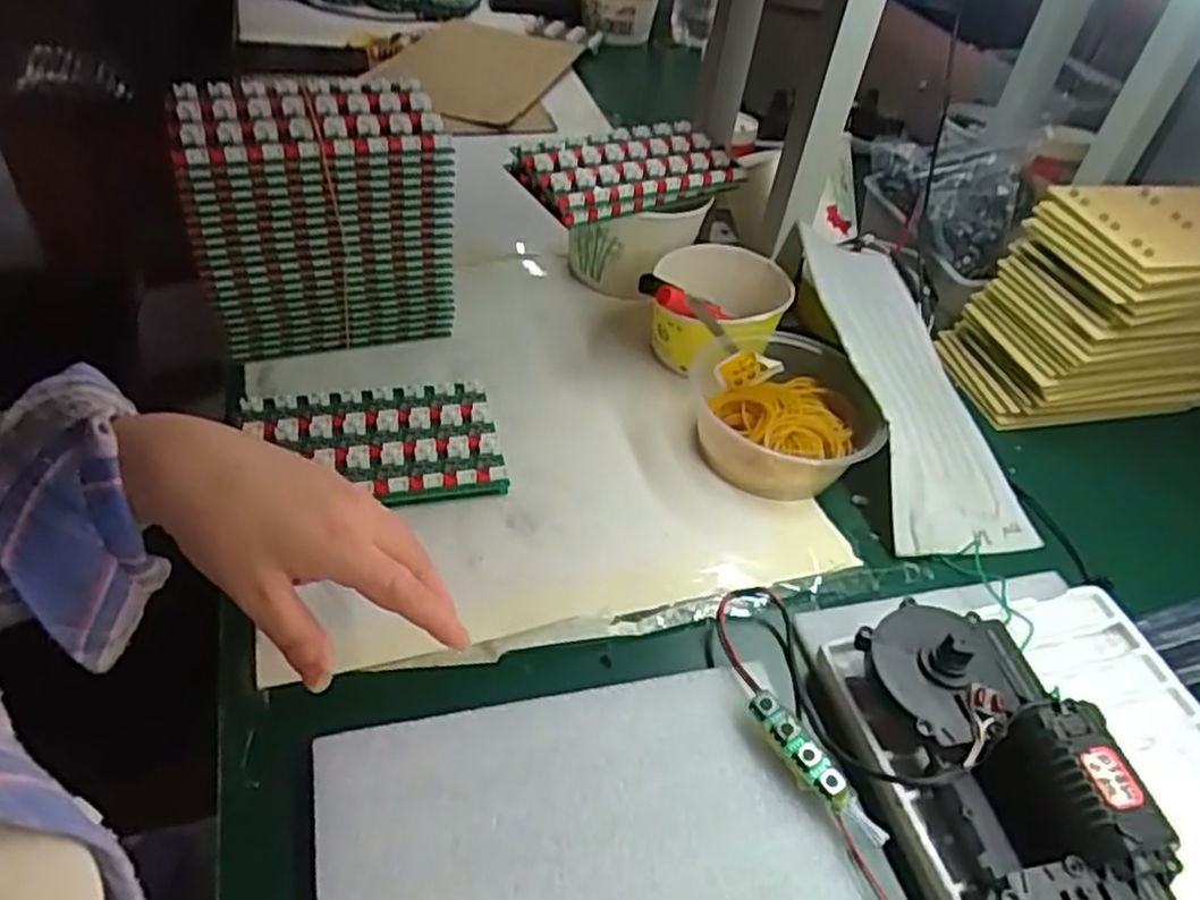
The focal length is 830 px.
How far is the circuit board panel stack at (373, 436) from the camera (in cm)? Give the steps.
Opposite edges: (239, 426), (488, 406)
Actual span ≈ 17.0 cm
Span in the image = √((488 - 239)² + (426 - 406)²) = 250 px
Distance from the camera = focal length × actual span / span in the image = 830 × 17.0 / 250 = 56.4 cm
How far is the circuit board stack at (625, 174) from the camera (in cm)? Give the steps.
Opposite edges: (526, 190), (729, 153)
Actual span ≈ 17.3 cm
Span in the image = √((729 - 526)² + (190 - 153)²) = 206 px
Distance from the camera = focal length × actual span / span in the image = 830 × 17.3 / 206 = 69.7 cm
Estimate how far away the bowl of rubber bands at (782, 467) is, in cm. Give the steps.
Opposite edges: (696, 430), (888, 432)
Actual span ≈ 14.1 cm
Span in the image = √((888 - 696)² + (432 - 430)²) = 192 px
Distance from the camera = focal length × actual span / span in the image = 830 × 14.1 / 192 = 61.0 cm
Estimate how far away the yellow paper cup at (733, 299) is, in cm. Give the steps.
Opposite edges: (651, 300), (793, 300)
Actual span ≈ 11.5 cm
Span in the image = 793 - 651 = 142 px
Distance from the camera = focal length × actual span / span in the image = 830 × 11.5 / 142 = 67.2 cm
